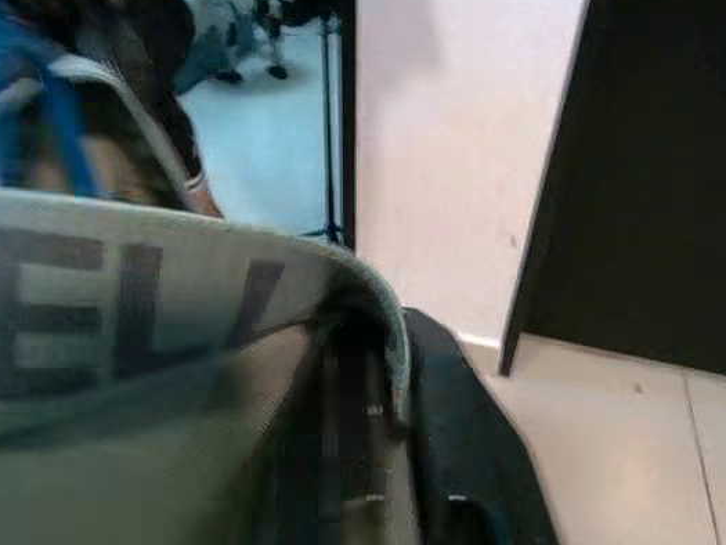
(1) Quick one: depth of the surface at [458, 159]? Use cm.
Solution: 91.2cm
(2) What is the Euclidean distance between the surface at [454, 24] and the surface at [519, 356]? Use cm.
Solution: 71.3cm
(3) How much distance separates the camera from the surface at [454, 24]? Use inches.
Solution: 31.8in
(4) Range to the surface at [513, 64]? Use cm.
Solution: 81.4cm
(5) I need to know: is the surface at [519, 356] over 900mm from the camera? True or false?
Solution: True
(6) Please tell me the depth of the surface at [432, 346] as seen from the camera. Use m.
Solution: 0.083m
